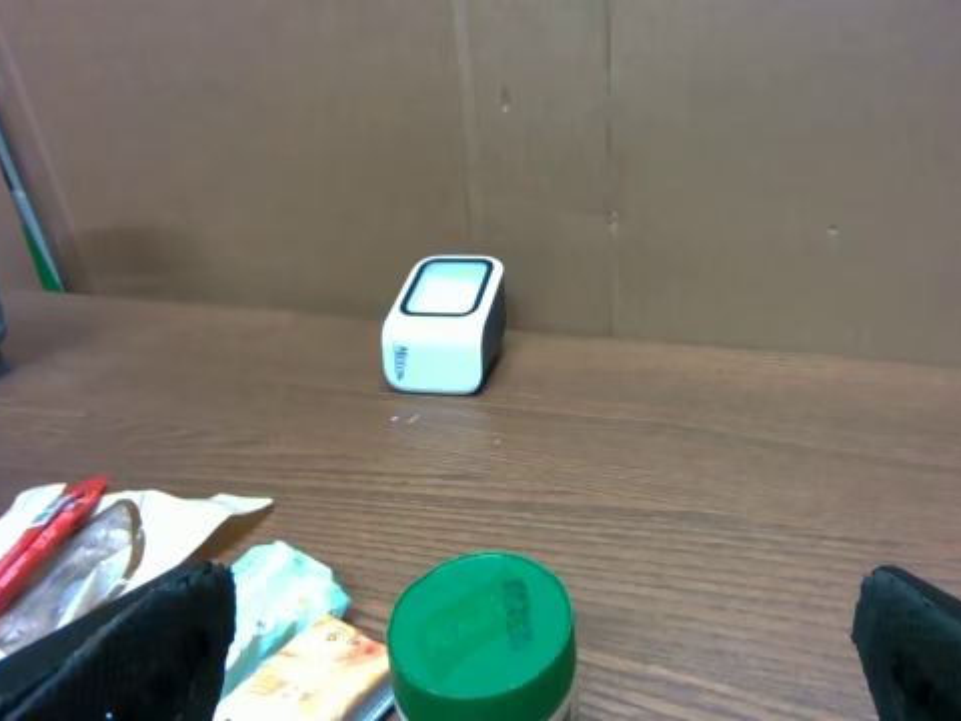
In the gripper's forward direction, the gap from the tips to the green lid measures 9 centimetres.
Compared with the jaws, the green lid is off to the left.
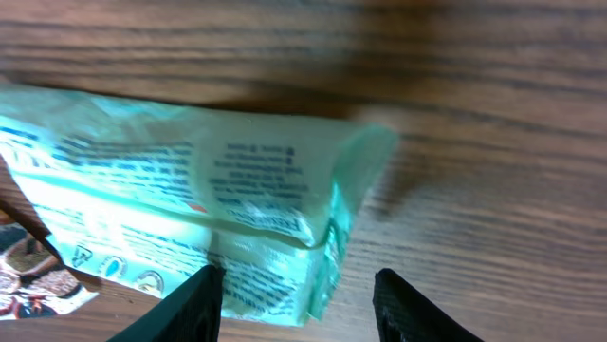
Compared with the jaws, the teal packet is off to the left.
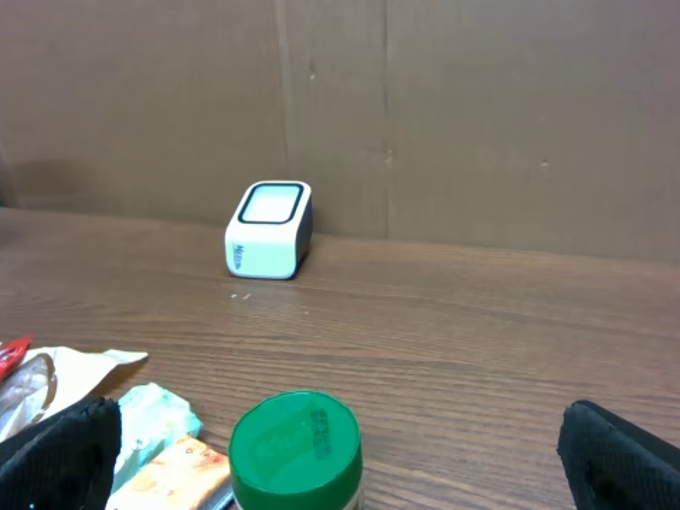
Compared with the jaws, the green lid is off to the left.
